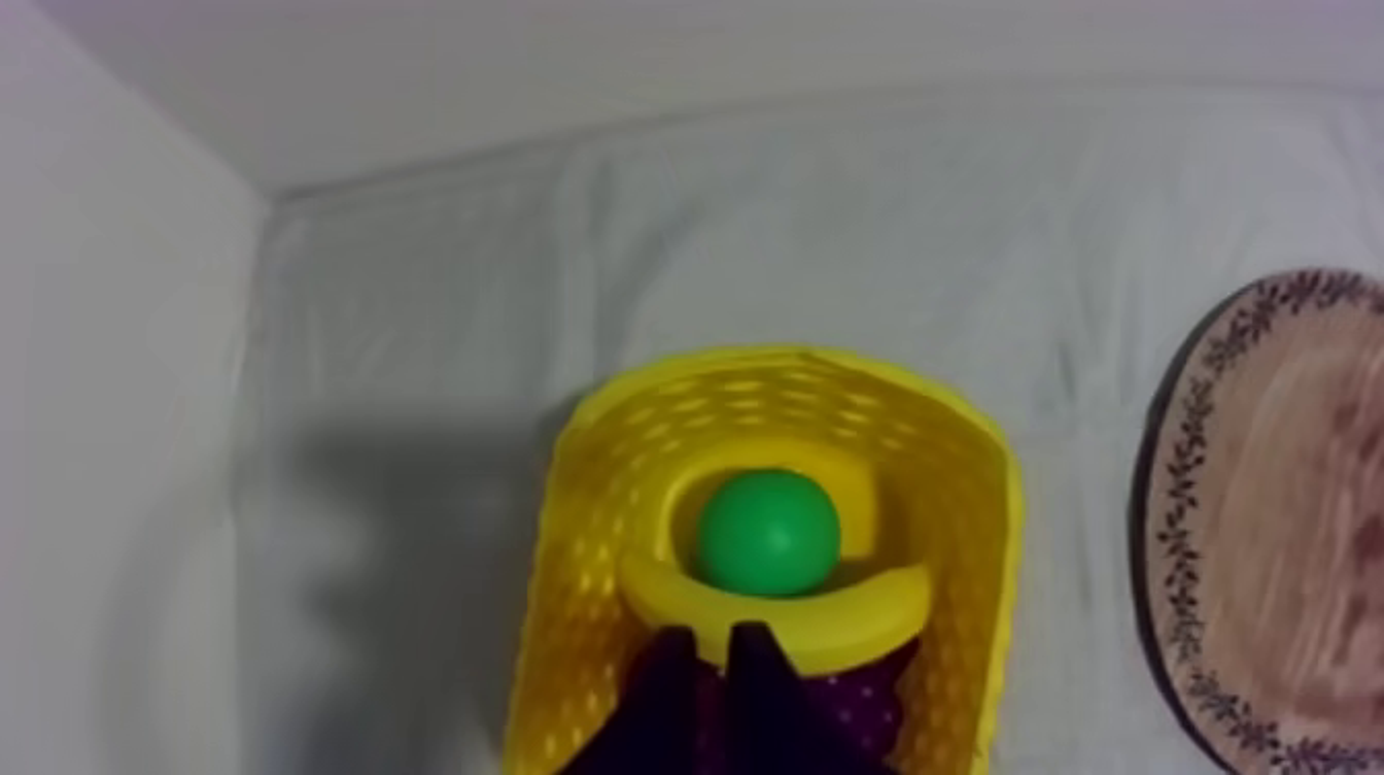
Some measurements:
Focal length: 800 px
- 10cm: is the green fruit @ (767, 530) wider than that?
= nope
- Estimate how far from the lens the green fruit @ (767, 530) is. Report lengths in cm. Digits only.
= 34.8
